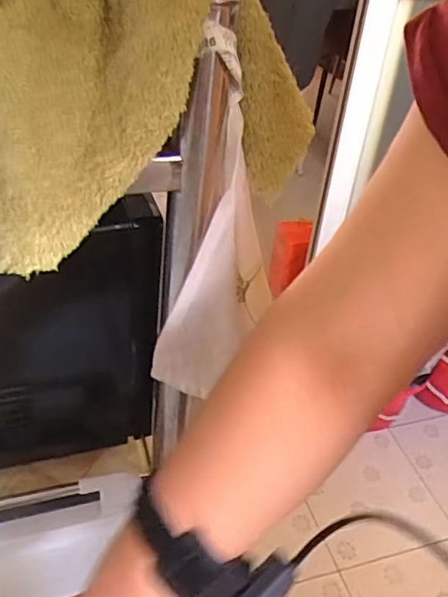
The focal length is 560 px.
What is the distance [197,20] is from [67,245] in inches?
4.65

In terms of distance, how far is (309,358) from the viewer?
302 millimetres

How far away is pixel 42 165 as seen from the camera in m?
0.244

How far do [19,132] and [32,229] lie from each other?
44mm

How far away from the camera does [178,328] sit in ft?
1.286

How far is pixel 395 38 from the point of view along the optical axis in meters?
1.155

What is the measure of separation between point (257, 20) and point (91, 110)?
0.350ft

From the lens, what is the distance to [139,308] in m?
0.615

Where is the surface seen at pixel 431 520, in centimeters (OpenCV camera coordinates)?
(48.1, 51.4, 138.3)

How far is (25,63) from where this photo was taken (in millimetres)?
231

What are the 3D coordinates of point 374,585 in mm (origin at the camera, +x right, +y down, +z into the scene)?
(309, 590, 1231)

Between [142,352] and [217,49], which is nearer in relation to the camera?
[217,49]

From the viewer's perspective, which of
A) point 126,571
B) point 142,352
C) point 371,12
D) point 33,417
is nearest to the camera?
point 126,571

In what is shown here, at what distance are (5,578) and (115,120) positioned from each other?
0.406m

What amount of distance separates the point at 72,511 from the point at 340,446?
0.259 metres

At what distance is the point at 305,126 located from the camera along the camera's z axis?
0.316m

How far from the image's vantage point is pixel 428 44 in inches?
9.11

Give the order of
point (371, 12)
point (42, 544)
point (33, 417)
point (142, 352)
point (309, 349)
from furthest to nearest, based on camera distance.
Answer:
point (371, 12) → point (142, 352) → point (33, 417) → point (42, 544) → point (309, 349)

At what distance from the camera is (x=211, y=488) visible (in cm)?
32.3

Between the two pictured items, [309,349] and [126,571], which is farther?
[126,571]

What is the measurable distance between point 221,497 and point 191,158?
19.2 cm

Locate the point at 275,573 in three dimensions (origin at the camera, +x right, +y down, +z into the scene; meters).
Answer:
(0.031, 0.165, 0.355)

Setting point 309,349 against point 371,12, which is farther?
point 371,12
